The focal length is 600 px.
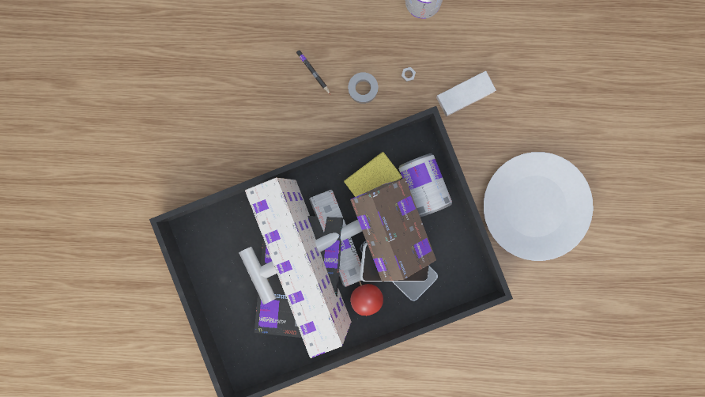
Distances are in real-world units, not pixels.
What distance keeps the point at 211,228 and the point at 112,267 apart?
0.728 ft

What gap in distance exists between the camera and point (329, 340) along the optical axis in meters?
1.043

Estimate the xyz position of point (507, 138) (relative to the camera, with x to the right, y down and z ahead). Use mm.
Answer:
(319, -124, 1241)

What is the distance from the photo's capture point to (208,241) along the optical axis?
4.090ft

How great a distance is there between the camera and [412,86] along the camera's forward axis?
1246mm

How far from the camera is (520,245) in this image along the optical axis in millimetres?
1224

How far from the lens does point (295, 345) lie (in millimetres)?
1240

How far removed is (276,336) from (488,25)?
0.774m

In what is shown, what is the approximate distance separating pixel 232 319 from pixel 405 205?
0.435 metres

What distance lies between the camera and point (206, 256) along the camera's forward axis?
1.246 metres

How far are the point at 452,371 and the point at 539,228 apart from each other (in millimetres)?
341

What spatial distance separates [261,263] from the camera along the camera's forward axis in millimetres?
1222

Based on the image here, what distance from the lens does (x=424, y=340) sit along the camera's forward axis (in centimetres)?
123.8

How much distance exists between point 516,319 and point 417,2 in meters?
0.662

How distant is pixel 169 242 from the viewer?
47.51 inches

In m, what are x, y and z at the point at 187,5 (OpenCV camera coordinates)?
(-0.343, -0.402, 1.257)

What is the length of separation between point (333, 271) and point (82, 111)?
62.1 cm

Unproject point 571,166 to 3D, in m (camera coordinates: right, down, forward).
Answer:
(0.439, -0.064, 1.216)
